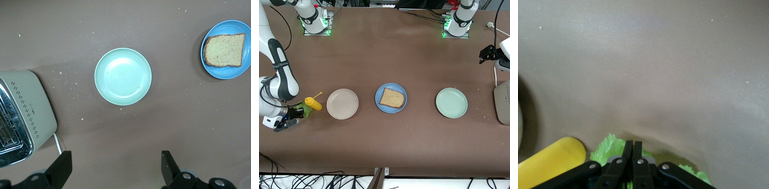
(1) How far must the arm move sideways so the gripper is aligned with the toaster at (24,114)? No need to be exact.
Solution: 26cm to the left
(2) The green plate at (122,76): how far above or below the gripper axis, as the wrist camera sees it? No need to be exact.
Solution: 10cm up
(3) How far is the green plate at (122,76) beyond where the jaws currently end, along the gripper axis? No need to be exact.
Solution: approximately 39cm
